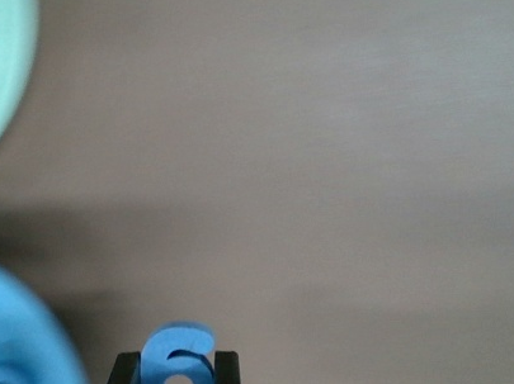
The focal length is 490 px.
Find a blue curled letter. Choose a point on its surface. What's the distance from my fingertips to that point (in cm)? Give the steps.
Where the fingertips would meet: pixel (177, 376), depth ~ 16.4 cm
Blue curled letter: pixel (177, 349), depth ~ 14.4 cm
Ahead = object depth - fingertip depth = 14.4 - 16.4 = -2.0 cm
Right of the fingertips ~ 0.1 cm
Down from the fingertips ~ -1.5 cm
Distance = sqrt(ahead**2 + right**2 + down**2) = sqrt((-2.0)**2 + 0.1**2 + (-1.5)**2) = 2.5 cm
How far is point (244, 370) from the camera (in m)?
0.269
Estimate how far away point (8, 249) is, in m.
0.266
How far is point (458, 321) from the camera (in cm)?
26.3
